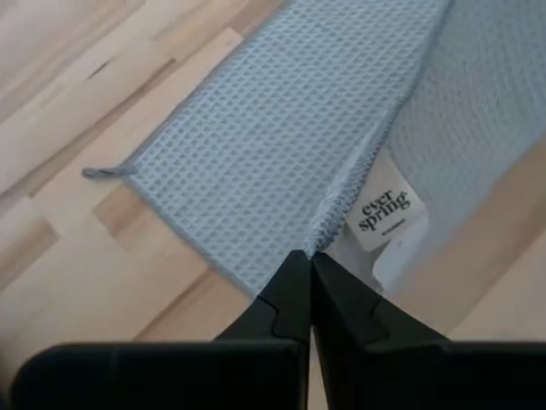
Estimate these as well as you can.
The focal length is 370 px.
How far apart, point to point, are the point at <60, 316> and the point at <181, 26>, in mm? 241 millimetres
What depth does the camera see the point at <212, 44> at, in mm? 298 millimetres
Let me know the depth of the point at <408, 136>. Report lengths in mm. 253 millimetres
Next: the point at <60, 316> or the point at <281, 358>, which is closer to the camera? the point at <281, 358>
quick check: the point at <265, 267> or the point at <181, 26> closer to cam? the point at <265, 267>
Measure the straight-line distance from the point at <281, 358> to the point at <212, 44>. Report lengths in mm. 303 millimetres
Quick one: depth of the point at <545, 140>, in mm? 259 millimetres
dist the point at <265, 267> to the point at <408, 136>, in mm? 134 millimetres
